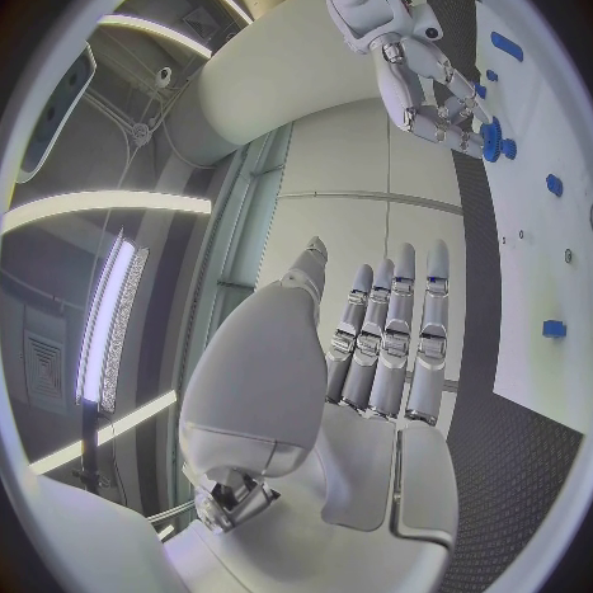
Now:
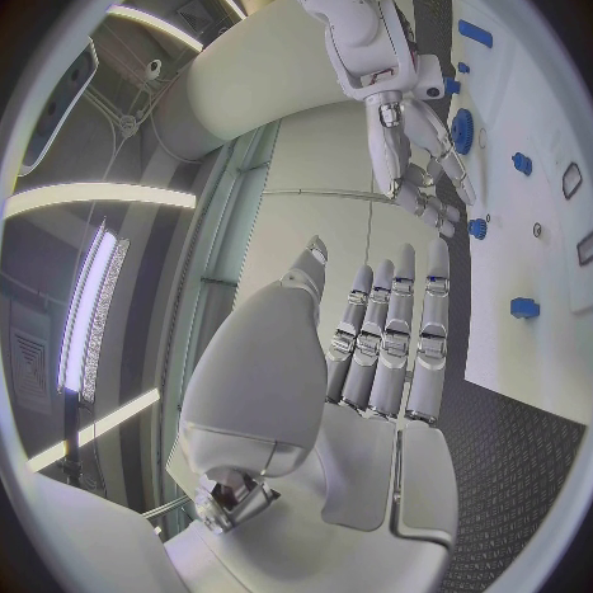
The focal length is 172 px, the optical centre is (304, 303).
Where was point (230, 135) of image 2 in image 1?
[243, 139]
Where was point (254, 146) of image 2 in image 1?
[267, 150]
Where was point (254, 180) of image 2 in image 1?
[268, 184]
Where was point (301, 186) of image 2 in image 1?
[316, 188]
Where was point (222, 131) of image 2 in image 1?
[235, 136]
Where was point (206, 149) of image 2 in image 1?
[219, 154]
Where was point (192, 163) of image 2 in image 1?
[205, 169]
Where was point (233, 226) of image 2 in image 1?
[248, 230]
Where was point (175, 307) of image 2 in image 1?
[192, 311]
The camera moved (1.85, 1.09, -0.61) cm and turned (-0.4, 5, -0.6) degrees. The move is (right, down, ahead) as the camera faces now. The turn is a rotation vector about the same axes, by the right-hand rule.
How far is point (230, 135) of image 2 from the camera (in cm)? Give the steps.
Match in image 1: (243, 139)
Lens distortion: too large to triangulate
Depth ≈ 137.5 cm
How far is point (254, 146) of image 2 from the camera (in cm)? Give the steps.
Match in image 1: (267, 150)
Lens distortion: too large to triangulate
Depth ≈ 183.7 cm
